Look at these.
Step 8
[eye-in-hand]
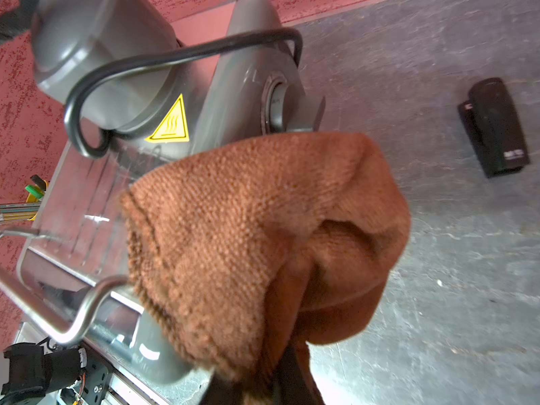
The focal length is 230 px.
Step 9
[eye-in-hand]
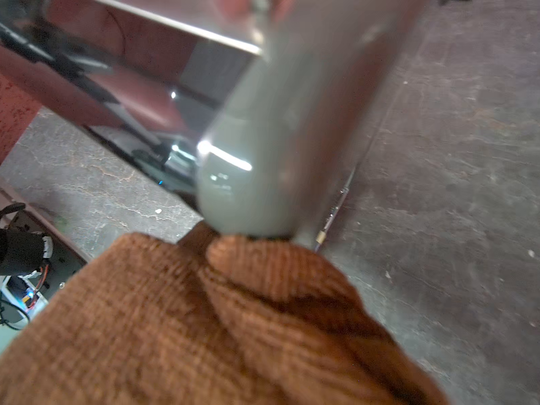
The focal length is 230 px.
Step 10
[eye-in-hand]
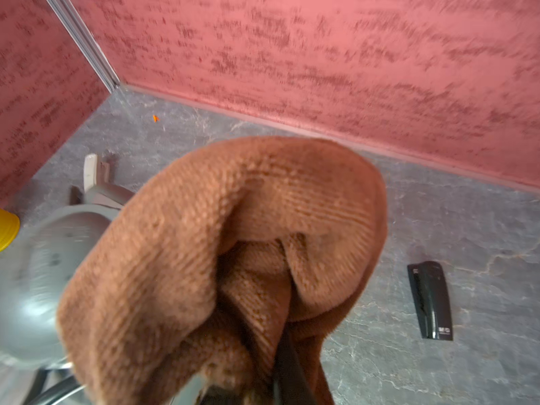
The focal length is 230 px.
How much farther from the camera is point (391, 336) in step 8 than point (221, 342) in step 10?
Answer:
22.9cm
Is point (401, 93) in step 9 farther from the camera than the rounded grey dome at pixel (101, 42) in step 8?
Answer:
yep
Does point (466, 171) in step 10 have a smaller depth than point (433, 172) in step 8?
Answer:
nope
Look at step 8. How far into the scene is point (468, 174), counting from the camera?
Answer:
approx. 30.6cm
